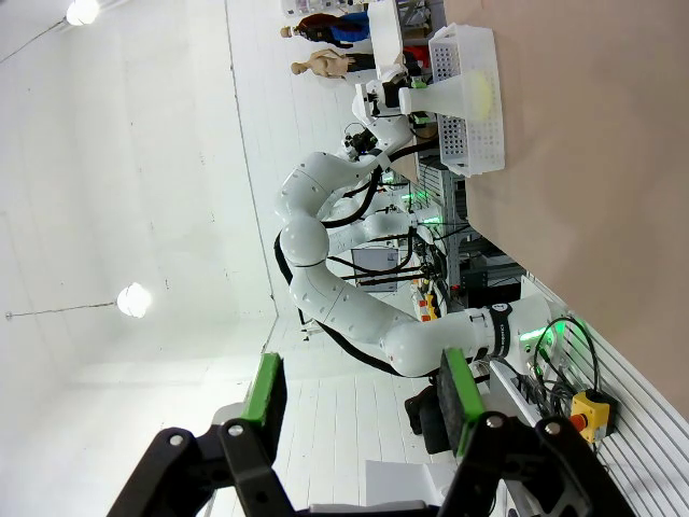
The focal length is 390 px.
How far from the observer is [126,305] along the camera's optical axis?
4382 millimetres

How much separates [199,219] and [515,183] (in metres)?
4.452

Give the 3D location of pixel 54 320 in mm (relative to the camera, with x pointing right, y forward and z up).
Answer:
(-3652, 3861, -714)

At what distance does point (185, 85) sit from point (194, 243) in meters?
1.954

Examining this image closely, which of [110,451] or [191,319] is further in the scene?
[191,319]

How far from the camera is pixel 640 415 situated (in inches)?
18.94

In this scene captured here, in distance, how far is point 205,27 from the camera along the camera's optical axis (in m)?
3.739

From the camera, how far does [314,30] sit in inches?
137.40

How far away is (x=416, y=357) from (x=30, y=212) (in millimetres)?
4800

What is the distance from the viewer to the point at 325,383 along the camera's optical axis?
348.4 centimetres

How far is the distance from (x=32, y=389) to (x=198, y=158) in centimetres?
337.5

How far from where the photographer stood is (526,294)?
0.923 metres

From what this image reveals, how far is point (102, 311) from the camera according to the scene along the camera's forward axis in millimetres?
4740

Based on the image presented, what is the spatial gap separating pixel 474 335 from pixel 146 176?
4569mm

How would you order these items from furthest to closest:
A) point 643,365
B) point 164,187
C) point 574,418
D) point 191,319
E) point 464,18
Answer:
point 191,319 → point 164,187 → point 464,18 → point 574,418 → point 643,365

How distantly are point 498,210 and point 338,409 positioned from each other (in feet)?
9.044

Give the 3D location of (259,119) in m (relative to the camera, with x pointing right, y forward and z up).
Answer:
(-0.996, 4.196, 1.655)

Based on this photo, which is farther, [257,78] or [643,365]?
[257,78]

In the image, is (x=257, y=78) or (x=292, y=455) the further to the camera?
(x=257, y=78)

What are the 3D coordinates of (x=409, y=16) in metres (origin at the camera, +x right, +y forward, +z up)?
(0.650, 3.431, 2.544)

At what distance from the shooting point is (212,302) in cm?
492.8

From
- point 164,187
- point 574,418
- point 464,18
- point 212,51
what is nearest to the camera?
point 574,418

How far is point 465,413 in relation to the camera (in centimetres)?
10.2
